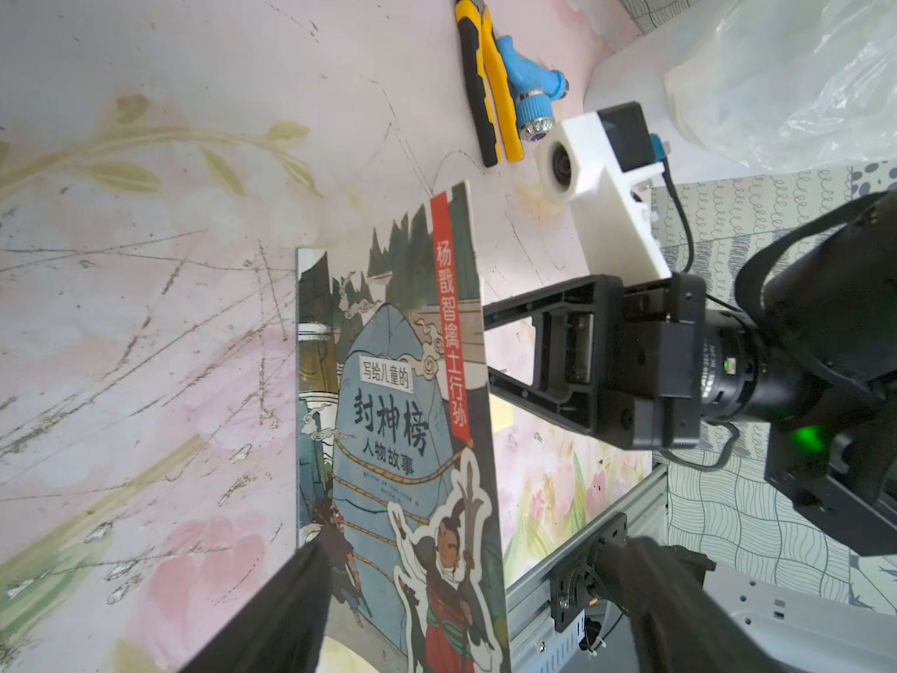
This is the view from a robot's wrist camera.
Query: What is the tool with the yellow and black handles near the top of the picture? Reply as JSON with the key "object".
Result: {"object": "pliers"}
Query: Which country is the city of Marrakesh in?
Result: Marrakesh is in Morocco.
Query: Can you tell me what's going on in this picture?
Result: A black robot gripper is next to an illustrated Chinese children's book on a scratched, floral-patterned surface, with pliers and a blue fitting lying nearby.
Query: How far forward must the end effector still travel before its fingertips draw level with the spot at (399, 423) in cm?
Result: About 7.6 cm along the axis.
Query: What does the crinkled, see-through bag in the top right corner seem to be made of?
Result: Thin clear plastic
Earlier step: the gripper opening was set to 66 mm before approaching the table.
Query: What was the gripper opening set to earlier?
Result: 66 mm
